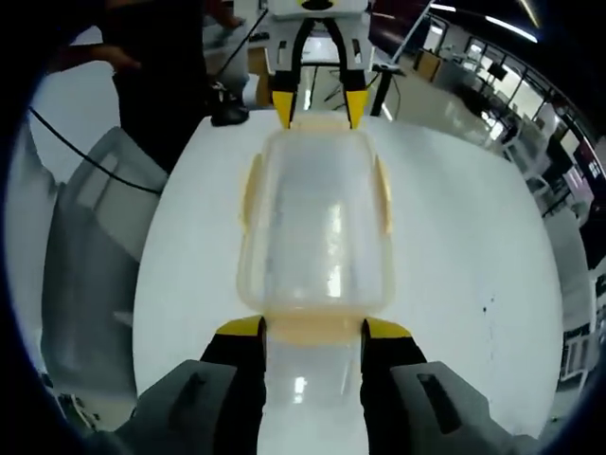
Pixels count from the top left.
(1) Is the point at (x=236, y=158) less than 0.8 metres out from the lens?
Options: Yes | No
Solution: Yes
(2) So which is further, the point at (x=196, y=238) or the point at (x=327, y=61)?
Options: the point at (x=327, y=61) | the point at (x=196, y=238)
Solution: the point at (x=327, y=61)
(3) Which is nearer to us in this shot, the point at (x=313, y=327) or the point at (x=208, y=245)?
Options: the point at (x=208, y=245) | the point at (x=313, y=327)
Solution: the point at (x=313, y=327)
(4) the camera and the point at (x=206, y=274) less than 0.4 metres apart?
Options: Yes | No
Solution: Yes
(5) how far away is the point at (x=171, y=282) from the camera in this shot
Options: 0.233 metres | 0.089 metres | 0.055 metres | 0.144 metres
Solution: 0.233 metres
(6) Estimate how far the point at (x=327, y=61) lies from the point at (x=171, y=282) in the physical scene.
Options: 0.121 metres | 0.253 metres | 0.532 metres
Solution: 0.532 metres
